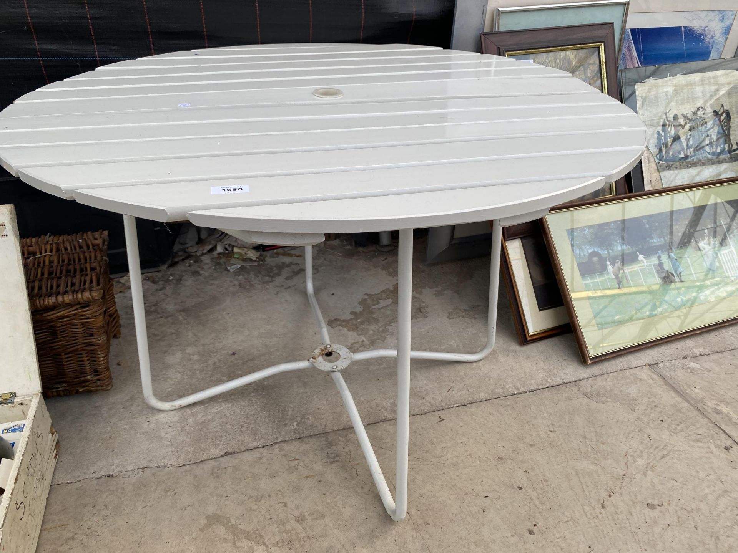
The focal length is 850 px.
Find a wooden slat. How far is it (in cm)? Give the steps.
Location: (324, 160)
Edges: (23, 177), (643, 142)
Size in pixels = √((643 − 23)² + (177 − 142)²) = 621 px
Physical size ≈ 106.1 cm
Distance = focal length × physical size / size in pixels = 850 × 106.1 / 621 = 145.2 cm
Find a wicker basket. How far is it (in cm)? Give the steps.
Location: (72, 310)
Edges: (65, 235), (77, 393)
Size in pixels = √((77 − 65)² + (393 − 235)²) = 158 px
Physical size ≈ 36.9 cm
Distance = focal length × physical size / size in pixels = 850 × 36.9 / 158 = 198.5 cm
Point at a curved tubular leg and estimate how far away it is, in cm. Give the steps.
Location: (401, 394)
Edges: (390, 516), (404, 230)
Size in pixels = √((404 − 390)² + (516 − 230)²) = 286 px
Physical size ≈ 56.1 cm
Distance = focal length × physical size / size in pixels = 850 × 56.1 / 286 = 166.7 cm
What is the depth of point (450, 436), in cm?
195.4
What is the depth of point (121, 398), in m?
2.055
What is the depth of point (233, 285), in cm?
252.0
